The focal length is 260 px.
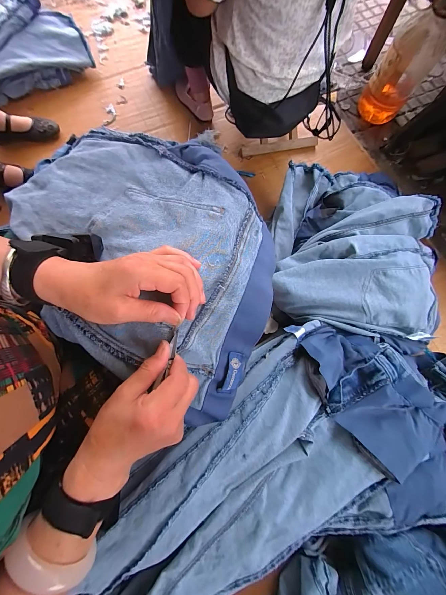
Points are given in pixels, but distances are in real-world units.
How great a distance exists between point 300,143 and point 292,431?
3.007 feet

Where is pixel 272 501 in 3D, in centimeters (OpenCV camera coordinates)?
(9.2, 37.8, 47.8)

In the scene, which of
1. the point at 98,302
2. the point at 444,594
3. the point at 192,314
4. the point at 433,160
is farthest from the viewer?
the point at 433,160

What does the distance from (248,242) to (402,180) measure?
3.045 ft

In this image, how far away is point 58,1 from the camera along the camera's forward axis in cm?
107.2

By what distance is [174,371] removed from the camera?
266 millimetres

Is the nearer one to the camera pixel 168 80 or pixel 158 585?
pixel 158 585

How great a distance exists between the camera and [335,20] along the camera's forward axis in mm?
566

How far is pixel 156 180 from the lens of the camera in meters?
0.342

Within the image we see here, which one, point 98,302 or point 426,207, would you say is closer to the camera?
point 98,302

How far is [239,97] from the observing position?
2.230 feet

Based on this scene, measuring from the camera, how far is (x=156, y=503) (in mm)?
467

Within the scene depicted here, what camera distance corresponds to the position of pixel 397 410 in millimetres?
492

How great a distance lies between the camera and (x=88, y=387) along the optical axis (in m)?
0.312

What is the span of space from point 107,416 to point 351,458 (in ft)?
1.547

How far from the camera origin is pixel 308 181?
74.8 cm

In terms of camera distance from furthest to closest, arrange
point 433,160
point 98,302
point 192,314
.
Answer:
point 433,160 → point 192,314 → point 98,302

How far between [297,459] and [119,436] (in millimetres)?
384

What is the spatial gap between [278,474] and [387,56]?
3.917 feet

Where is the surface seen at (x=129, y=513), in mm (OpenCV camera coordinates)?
(-171, 394, 470)

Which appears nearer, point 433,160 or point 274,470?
point 274,470

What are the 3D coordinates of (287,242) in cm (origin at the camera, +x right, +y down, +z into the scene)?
(17.5, -15.0, 70.4)

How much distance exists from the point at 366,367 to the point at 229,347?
33.9cm
